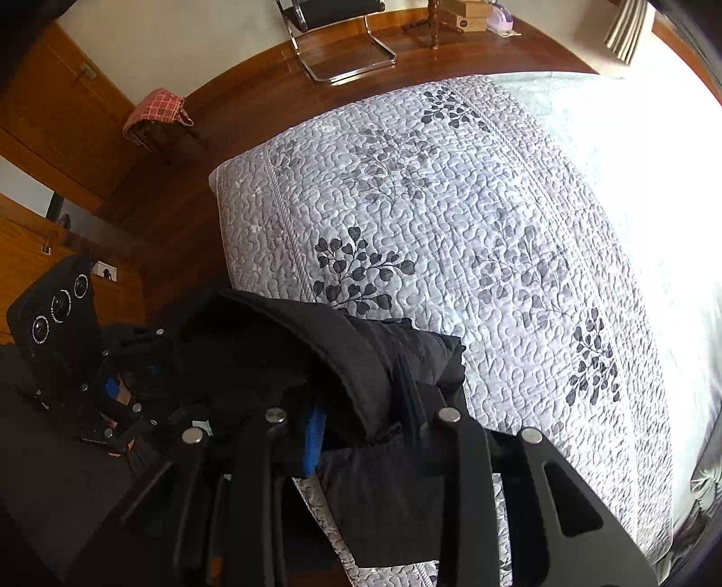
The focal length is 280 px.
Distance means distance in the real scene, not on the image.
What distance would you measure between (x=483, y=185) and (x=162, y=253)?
5.023ft

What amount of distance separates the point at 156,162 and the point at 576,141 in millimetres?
2326

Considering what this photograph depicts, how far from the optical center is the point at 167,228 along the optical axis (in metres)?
1.255

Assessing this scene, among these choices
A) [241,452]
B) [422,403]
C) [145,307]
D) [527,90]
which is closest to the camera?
[241,452]

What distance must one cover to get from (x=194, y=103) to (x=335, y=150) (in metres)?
1.889

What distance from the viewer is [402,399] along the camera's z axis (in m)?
0.090

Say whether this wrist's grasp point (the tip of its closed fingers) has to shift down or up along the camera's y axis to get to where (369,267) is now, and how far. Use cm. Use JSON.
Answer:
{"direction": "up", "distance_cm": 8.1}

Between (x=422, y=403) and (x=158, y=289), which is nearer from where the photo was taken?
(x=422, y=403)

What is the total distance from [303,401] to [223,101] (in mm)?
2156

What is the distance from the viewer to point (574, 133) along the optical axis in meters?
0.449

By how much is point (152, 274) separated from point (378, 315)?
1.433 m

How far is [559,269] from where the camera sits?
39.4 centimetres

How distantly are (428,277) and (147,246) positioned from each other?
164.0cm

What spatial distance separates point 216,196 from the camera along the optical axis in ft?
1.778

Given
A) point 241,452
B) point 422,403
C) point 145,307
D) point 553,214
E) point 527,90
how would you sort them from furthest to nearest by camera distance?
point 145,307, point 527,90, point 553,214, point 422,403, point 241,452

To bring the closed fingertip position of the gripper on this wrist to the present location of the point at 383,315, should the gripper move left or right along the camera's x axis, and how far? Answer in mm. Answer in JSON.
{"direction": "right", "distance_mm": 30}

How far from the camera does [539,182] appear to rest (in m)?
0.433

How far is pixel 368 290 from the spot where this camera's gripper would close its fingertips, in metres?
0.297

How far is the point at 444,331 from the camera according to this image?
401 mm

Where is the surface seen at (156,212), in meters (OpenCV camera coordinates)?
(-1.276, -0.515, 1.304)

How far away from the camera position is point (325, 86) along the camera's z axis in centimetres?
125.9

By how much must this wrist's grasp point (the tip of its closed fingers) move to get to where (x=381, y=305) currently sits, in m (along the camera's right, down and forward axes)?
(0.026, -0.023, 0.287)

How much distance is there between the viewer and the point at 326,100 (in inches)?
48.35

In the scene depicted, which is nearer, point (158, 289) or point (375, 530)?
point (375, 530)

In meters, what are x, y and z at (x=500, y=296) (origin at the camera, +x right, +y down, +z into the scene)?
(0.218, 0.001, 0.400)

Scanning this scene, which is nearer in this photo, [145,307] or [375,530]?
[375,530]

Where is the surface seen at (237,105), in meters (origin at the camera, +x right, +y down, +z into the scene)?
(-0.826, -1.257, 1.367)
